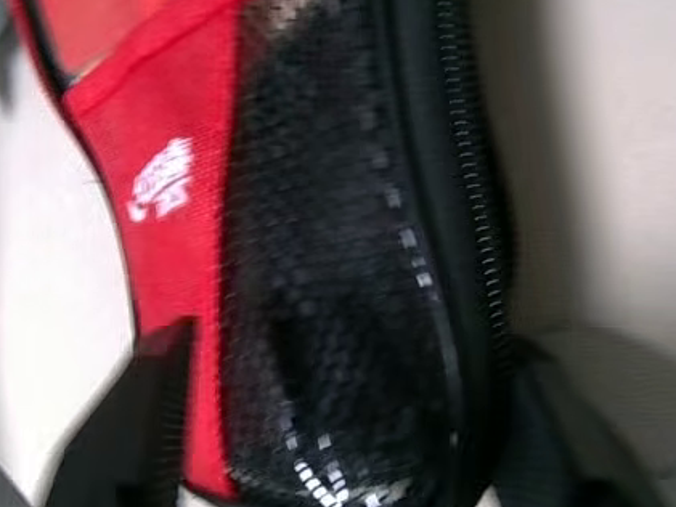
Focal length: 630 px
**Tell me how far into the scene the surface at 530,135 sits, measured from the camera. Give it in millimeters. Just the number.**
128

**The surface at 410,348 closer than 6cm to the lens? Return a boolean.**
false

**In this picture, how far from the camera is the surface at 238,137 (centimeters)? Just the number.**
14.8

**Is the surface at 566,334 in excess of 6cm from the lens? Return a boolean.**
true

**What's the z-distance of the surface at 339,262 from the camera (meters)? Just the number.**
0.125

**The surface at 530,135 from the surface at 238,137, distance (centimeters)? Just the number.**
6.4

